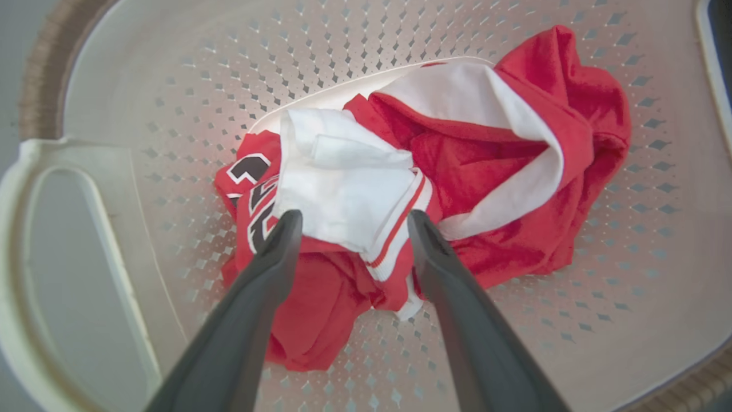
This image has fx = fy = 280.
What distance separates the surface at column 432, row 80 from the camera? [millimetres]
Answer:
around 162 millimetres
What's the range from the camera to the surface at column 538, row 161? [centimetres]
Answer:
around 12.7 centimetres
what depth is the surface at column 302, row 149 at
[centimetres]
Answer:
around 14.6 centimetres
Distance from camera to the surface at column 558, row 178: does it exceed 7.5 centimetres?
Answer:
yes
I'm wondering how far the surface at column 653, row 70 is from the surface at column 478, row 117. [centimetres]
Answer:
around 10.1 centimetres
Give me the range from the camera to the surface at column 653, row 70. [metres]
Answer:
around 0.142 metres
